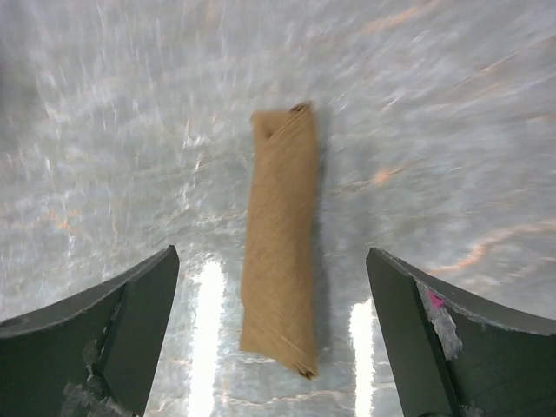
larger camera distance the spot at (286, 163) or the spot at (36, 119): the spot at (36, 119)
the spot at (457, 14) camera range: 0.360 m
farther from viewpoint the spot at (385, 314) vs the spot at (339, 320): the spot at (339, 320)
